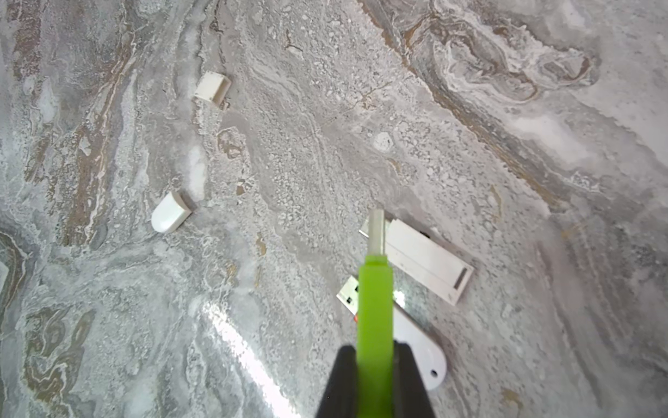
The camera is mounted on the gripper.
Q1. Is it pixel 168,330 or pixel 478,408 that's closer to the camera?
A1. pixel 478,408

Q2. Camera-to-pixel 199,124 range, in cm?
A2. 23.4 cm

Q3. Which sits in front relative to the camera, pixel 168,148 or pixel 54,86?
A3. pixel 168,148

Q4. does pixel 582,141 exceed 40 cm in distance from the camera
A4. no

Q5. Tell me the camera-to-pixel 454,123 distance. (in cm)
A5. 17.8 cm

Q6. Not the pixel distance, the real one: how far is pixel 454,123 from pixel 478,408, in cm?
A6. 11.8 cm

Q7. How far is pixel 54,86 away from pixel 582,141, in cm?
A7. 35.5 cm

